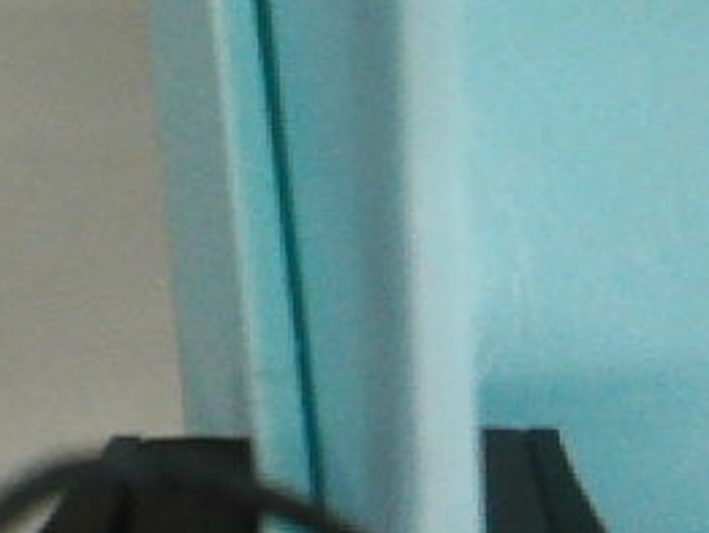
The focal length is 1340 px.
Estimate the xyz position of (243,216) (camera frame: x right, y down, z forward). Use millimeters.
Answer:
(-8, -4, 94)

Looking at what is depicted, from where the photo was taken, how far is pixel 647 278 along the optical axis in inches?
6.75

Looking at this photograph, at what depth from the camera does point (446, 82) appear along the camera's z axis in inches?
2.83

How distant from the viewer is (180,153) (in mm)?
163

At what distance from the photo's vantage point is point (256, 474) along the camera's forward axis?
9.2 centimetres

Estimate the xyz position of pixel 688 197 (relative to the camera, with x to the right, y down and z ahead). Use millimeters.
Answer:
(42, -9, 171)

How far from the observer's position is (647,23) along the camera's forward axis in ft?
0.55

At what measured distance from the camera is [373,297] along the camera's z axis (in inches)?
3.07

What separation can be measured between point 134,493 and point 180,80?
5.1 cm

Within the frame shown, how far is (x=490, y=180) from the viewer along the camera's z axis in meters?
0.17

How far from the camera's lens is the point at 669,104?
16.8 centimetres

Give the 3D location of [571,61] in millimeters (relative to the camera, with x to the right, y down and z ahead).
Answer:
(27, -26, 167)

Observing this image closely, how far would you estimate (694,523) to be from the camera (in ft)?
0.61
